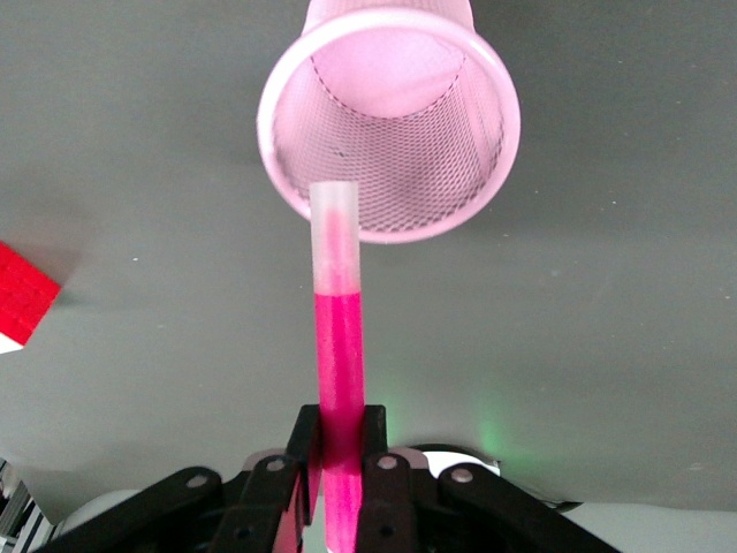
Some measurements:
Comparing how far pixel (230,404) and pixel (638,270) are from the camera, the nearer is pixel (638,270).
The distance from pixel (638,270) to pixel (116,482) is 33.8 inches.
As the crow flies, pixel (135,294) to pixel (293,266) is 5.7 inches.
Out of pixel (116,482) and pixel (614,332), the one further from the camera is pixel (116,482).
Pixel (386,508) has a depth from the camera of 3.6 inches.
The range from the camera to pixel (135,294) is 14.8 inches.
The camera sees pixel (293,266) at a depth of 13.5 inches.
